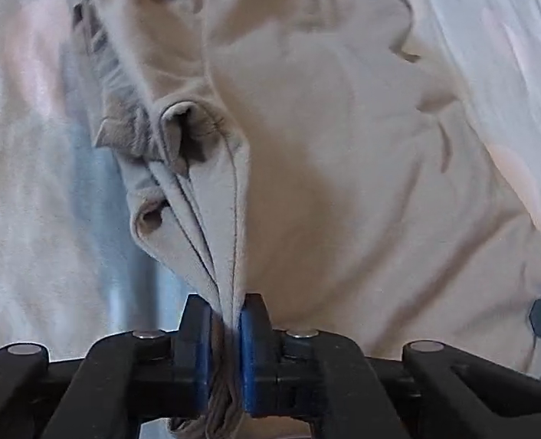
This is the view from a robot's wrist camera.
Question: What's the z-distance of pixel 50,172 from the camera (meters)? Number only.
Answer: 0.202

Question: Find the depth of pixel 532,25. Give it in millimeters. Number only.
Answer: 529

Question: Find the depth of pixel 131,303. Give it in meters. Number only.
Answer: 0.199

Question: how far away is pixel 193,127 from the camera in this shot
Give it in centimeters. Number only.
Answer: 16.3

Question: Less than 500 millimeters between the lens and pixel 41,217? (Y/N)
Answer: Y

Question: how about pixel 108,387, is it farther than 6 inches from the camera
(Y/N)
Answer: N

